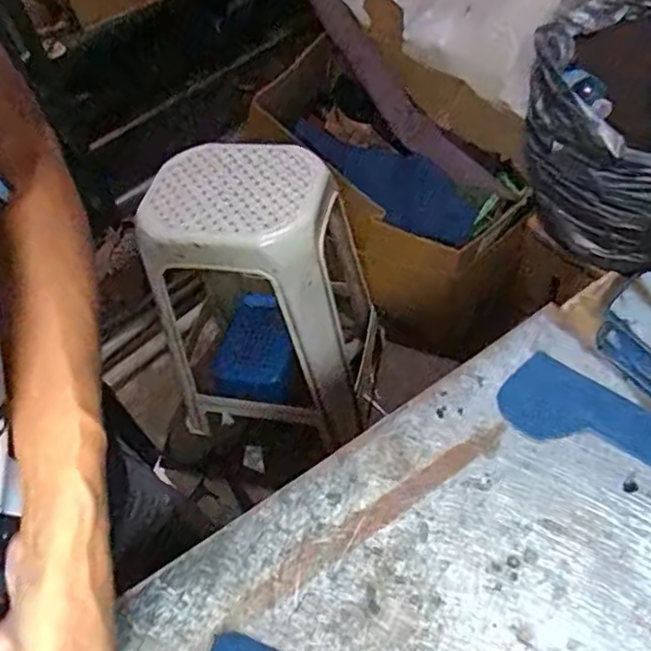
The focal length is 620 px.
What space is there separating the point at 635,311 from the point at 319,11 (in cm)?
140.3

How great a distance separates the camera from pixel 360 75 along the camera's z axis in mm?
1638

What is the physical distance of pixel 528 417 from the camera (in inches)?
17.89

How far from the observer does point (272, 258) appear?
1.018 metres

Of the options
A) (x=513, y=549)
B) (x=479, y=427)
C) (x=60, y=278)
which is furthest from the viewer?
(x=479, y=427)

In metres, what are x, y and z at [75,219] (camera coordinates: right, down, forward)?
(-0.155, -0.066, 0.385)

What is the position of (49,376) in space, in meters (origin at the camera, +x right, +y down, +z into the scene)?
(-0.156, 0.028, 0.348)

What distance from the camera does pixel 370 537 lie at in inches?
16.27

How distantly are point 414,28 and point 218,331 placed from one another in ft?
2.949

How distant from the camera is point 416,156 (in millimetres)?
1639

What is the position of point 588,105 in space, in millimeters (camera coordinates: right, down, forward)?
(480, -402, 1154)

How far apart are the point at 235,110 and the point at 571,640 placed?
1.549 metres

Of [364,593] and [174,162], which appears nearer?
[364,593]

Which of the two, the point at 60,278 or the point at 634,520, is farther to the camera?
the point at 634,520

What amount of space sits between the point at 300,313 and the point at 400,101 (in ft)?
2.616

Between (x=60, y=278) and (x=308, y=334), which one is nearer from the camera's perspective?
(x=60, y=278)

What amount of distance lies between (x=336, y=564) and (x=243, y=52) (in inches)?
59.78

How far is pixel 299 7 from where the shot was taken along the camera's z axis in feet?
5.234

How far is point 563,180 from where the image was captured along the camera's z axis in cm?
128.3

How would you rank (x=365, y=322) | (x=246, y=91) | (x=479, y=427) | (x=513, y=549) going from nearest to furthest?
(x=513, y=549) < (x=479, y=427) < (x=365, y=322) < (x=246, y=91)

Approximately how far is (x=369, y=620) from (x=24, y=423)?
9.37 inches

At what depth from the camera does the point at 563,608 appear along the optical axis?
386mm

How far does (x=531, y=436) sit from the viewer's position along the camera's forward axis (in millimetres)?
447
